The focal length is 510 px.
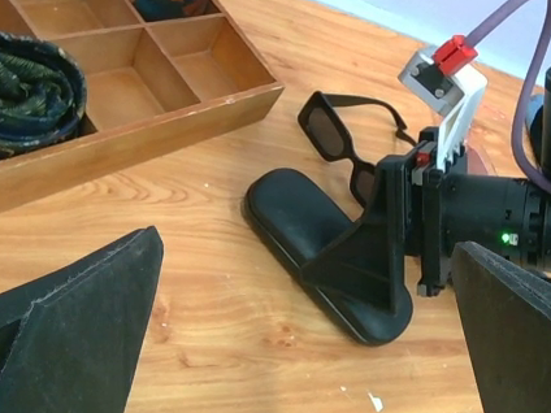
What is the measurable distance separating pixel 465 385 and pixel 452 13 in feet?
1.71

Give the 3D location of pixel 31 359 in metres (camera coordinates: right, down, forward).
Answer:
(-0.040, 0.025, 0.086)

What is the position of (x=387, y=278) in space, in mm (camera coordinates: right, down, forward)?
(72, 46, 321)

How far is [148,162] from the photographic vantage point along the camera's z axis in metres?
0.39

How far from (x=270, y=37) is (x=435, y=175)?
1.063 feet

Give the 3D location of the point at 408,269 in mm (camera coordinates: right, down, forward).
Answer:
(120, 57, 455)

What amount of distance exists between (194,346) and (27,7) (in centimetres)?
30.1

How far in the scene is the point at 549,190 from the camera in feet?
0.90

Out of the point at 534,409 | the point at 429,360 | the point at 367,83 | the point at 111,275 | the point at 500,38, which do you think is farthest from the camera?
the point at 500,38

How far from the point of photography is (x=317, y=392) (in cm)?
35.6

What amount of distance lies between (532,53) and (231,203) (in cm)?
63.8

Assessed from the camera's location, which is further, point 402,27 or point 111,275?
point 402,27

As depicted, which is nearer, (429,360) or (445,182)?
(445,182)

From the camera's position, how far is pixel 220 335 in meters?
0.35

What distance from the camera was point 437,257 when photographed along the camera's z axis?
30.4 cm

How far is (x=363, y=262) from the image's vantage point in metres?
0.33

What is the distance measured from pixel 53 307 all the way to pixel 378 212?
24.1 centimetres

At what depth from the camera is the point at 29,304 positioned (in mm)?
91

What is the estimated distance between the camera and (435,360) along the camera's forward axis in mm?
415

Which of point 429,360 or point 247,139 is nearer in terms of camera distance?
point 429,360

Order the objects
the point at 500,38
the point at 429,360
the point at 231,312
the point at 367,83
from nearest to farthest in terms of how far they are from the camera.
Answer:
the point at 231,312
the point at 429,360
the point at 367,83
the point at 500,38

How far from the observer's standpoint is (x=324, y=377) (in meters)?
0.36

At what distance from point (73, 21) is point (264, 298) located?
27.9cm
